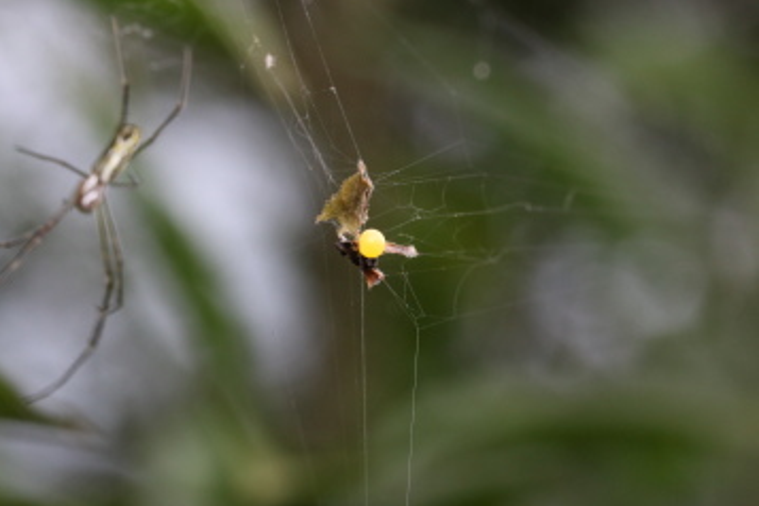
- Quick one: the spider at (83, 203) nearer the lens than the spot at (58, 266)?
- yep
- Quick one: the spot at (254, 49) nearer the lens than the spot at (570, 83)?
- yep
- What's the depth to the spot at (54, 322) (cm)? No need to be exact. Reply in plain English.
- About 23 cm from the camera.
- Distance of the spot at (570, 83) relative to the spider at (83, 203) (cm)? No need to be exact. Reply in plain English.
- Close to 7 cm.
